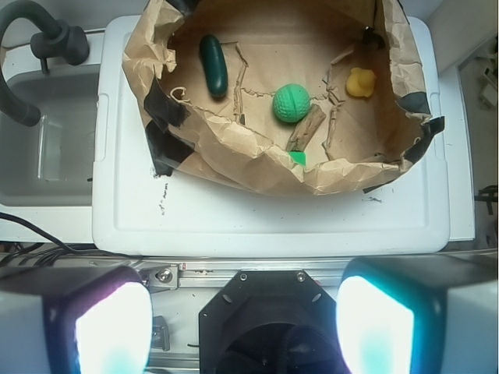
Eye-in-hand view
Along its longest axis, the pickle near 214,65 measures 75 mm.
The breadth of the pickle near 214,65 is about 25 mm.
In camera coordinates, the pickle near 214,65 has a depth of 279 mm.
